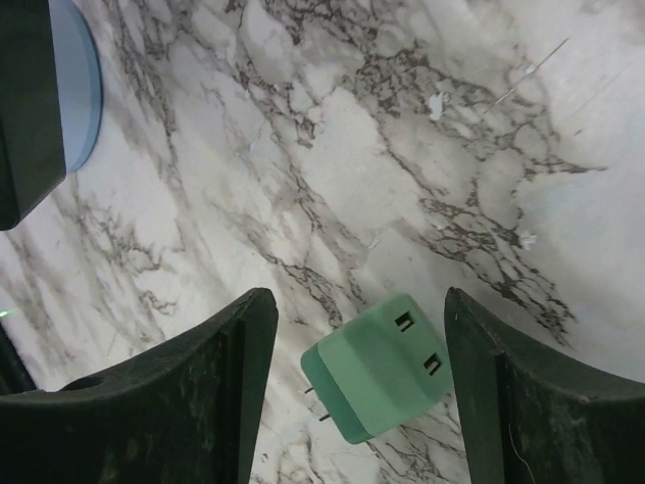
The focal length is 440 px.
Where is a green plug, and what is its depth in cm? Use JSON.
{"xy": [376, 367], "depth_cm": 15.6}
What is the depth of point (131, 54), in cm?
23.4
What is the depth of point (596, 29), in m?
0.127
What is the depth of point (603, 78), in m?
0.128
